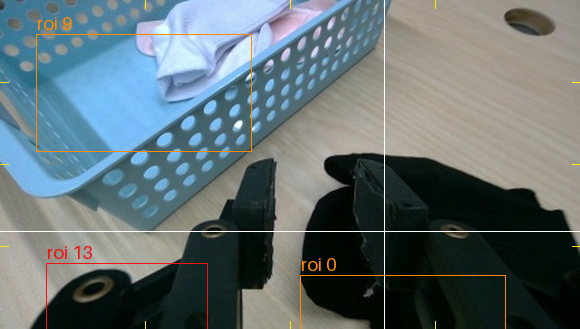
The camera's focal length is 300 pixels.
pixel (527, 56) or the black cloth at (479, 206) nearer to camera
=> black cloth at (479, 206)
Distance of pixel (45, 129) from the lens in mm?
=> 199
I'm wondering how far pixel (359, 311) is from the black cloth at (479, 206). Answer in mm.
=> 107
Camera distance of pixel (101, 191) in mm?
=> 142
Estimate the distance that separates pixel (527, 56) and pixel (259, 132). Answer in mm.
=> 276
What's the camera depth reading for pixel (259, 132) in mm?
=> 222
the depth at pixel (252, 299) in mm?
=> 177
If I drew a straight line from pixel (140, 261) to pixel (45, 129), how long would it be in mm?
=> 110
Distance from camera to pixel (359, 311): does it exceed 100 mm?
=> Yes.
